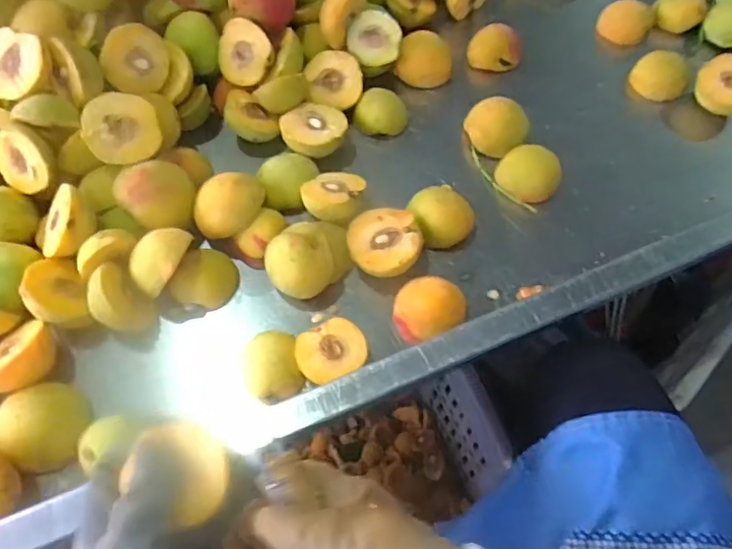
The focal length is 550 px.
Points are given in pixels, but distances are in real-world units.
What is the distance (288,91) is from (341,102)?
2.25 inches

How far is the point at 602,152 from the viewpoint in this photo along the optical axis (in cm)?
57.2

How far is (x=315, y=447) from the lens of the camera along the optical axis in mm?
757

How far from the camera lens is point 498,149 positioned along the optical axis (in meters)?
0.56

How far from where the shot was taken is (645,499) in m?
0.37

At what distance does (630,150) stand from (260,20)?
0.41 meters

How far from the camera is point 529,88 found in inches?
24.99

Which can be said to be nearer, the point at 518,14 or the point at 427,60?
the point at 427,60

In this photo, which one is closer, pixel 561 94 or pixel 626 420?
pixel 626 420

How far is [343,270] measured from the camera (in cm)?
49.5

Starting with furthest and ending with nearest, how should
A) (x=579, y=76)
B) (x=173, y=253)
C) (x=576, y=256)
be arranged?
(x=579, y=76) → (x=576, y=256) → (x=173, y=253)

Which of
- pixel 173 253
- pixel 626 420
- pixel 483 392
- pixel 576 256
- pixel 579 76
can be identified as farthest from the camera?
pixel 579 76

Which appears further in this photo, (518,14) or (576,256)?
(518,14)

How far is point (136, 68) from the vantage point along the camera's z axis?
1.718 feet

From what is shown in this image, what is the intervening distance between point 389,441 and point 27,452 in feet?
1.52

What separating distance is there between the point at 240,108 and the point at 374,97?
0.14 meters

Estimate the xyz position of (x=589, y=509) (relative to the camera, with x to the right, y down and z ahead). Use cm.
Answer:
(15.5, 16.3, 38.4)

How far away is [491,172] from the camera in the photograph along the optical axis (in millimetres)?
560

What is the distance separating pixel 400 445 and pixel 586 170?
1.418ft

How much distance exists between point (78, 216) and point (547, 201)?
424 mm

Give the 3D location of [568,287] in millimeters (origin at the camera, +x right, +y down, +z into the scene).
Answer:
(161, 11, 440)

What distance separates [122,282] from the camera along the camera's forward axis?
0.47 m

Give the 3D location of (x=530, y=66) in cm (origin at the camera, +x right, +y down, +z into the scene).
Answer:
(19.5, -24.6, 65.5)
